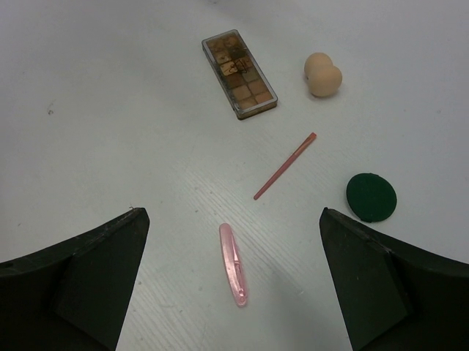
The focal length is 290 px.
### If a robot sorting these two by position mixed up its rule and ordered them right-to-left instead of left-to-right, which comes first, the compact or the palette?
the compact

### Suppose the compact is to be moved into the palette's column of the photo. Is the needed shift toward the left?
yes

### Of two statements, 'the sponge is left of the centre' and 'the sponge is right of the centre', which is true, the first or the second?
the second

